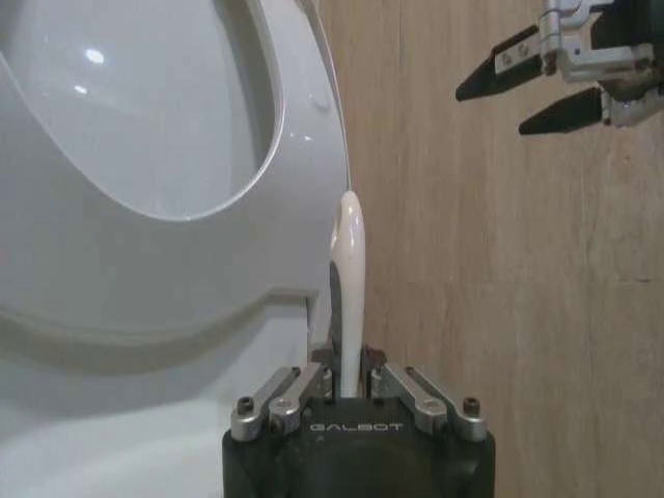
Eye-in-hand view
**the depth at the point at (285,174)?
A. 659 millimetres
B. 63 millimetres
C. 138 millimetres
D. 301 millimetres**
D. 301 millimetres

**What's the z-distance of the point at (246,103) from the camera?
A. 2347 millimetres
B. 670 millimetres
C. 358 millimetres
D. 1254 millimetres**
C. 358 millimetres

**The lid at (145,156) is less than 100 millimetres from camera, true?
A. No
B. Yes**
A. No

